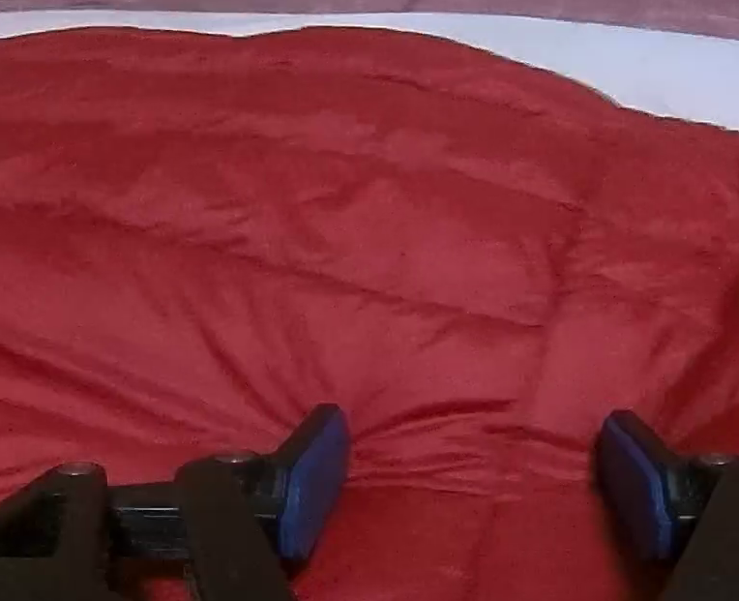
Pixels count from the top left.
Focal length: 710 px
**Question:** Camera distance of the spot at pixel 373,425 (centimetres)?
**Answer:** Approx. 13.2 centimetres.

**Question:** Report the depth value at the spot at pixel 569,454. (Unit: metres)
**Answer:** Approx. 0.123 metres.

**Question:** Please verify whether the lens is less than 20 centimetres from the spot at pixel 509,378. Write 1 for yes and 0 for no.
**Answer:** 1

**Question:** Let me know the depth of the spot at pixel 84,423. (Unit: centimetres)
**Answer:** Approx. 13.6 centimetres.

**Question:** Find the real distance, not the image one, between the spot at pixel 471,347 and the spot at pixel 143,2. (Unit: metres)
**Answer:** Approx. 1.347 metres.

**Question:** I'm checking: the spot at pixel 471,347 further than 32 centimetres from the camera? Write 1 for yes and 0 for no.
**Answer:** 0

